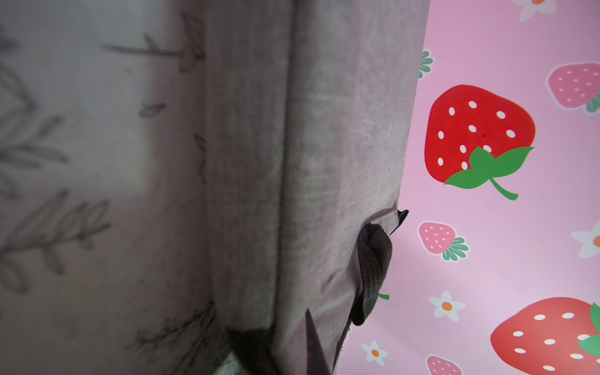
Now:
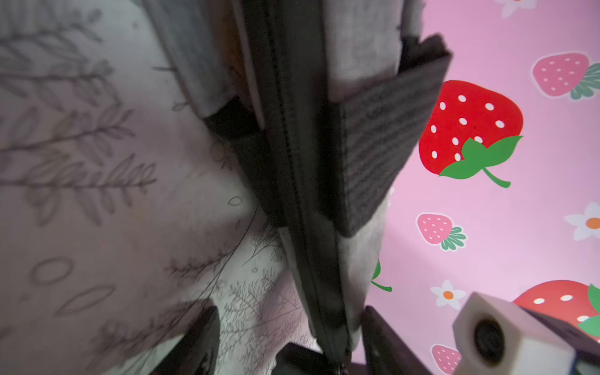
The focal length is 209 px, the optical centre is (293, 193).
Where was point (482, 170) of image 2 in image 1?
[489, 180]
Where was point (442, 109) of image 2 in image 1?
[451, 114]
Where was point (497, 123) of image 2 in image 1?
[508, 132]
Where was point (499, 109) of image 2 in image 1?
[511, 118]
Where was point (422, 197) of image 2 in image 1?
[425, 205]
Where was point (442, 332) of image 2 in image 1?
[439, 343]
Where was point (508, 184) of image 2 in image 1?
[515, 196]
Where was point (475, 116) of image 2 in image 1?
[485, 123]
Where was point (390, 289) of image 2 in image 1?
[387, 297]
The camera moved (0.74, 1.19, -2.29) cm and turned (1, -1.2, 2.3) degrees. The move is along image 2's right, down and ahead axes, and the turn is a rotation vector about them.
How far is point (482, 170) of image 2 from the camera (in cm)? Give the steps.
In image 1: (489, 180)
Lens distortion: small
Without the rotation = (489, 180) rotated by (-1, 1.2, -2.3) degrees = (497, 175)
Shift in x = 497 - 482 = 15 px
Pixels from centre = 497 - 293 = 204 px
Depth = (focal length * move right - pixels from centre * move ahead) / shift = (209 * 0.74 - 204 * (-2.29)) / 15 = (154.66 - (-467.16)) / 15 = 621.82 / 15 = 41.5 cm
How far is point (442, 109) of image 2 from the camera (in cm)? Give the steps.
In image 1: (451, 114)
Lens distortion: small
Without the rotation = (451, 114) rotated by (-1, 1.2, -2.3) degrees = (454, 111)
Shift in x = 454 - 442 = 12 px
Pixels from centre = 454 - 293 = 161 px
Depth = (focal length * move right - pixels from centre * move ahead) / shift = (209 * 0.74 - 161 * (-2.29)) / 12 = (154.66 - (-368.69)) / 12 = 523.35 / 12 = 43.6 cm
